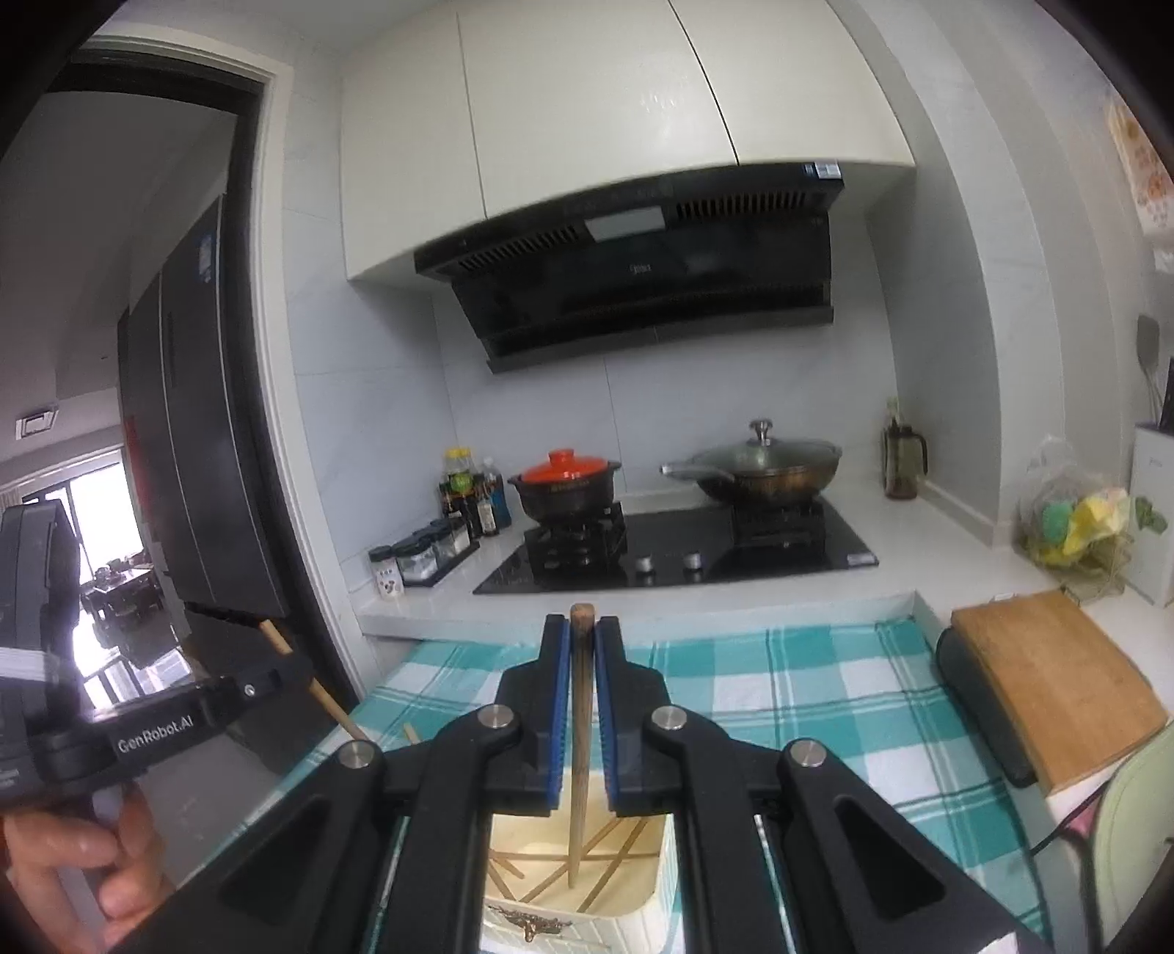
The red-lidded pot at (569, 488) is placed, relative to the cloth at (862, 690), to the left in this shot.
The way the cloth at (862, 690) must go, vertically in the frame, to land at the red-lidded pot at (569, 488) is up.
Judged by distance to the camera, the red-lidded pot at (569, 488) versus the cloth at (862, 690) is farther.
